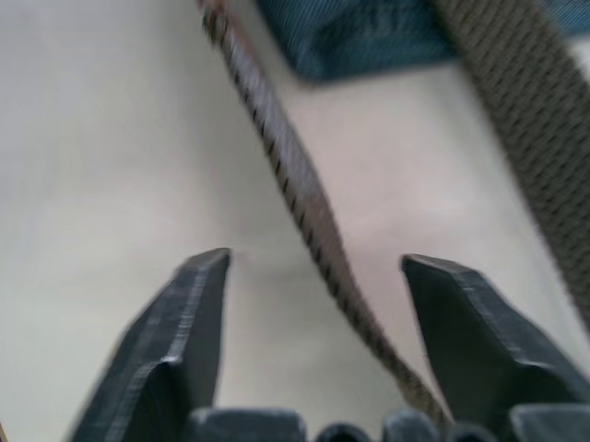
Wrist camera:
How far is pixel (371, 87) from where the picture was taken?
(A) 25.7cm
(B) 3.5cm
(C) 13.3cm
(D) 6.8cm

C

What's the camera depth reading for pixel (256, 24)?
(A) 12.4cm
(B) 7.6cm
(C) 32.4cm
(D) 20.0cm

A

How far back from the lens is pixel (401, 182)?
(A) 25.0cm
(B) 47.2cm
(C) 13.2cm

C

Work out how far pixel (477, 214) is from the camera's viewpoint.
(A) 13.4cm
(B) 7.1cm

A

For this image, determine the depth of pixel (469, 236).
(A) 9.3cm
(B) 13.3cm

B

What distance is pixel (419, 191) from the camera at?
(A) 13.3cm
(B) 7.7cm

A

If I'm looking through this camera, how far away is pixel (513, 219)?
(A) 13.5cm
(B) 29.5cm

A

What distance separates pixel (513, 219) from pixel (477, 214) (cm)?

1.5cm

